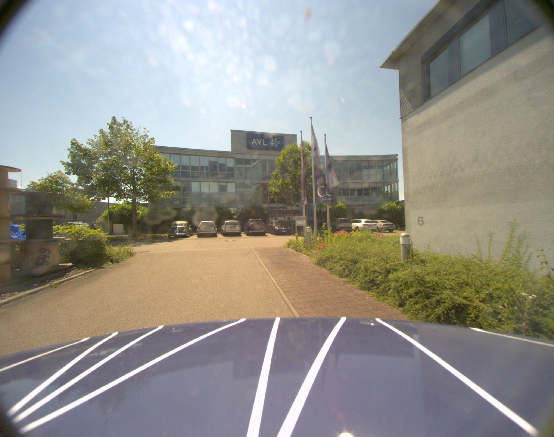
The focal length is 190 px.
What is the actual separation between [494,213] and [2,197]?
1294cm

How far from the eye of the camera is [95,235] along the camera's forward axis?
699cm

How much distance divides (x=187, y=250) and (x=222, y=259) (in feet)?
12.7

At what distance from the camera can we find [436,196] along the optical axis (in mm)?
7581

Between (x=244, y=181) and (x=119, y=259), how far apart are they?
22.1 m

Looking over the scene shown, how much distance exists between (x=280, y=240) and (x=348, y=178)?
21.2m

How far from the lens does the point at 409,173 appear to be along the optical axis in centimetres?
879

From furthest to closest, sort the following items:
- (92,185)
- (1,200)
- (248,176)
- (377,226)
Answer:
(248,176)
(377,226)
(92,185)
(1,200)

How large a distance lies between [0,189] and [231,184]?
23.9 m

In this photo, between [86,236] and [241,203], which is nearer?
[86,236]

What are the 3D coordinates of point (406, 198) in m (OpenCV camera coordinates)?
(5.92, -1.04, 9.00)

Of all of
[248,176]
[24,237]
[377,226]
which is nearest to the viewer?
[24,237]

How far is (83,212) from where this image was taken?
22.3m

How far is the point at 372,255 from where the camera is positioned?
488 cm

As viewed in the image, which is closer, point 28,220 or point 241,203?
point 28,220

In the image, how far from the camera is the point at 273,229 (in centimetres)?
1958

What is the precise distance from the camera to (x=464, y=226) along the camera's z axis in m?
6.67

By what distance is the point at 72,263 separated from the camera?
261 inches

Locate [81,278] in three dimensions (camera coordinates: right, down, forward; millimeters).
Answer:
(-5825, 1718, 5765)

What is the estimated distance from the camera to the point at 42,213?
5485 mm

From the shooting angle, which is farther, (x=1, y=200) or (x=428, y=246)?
(x=428, y=246)

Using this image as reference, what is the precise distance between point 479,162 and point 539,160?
52.0 inches

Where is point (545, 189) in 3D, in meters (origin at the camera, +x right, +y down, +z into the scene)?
(6.66, -0.77, 4.83)
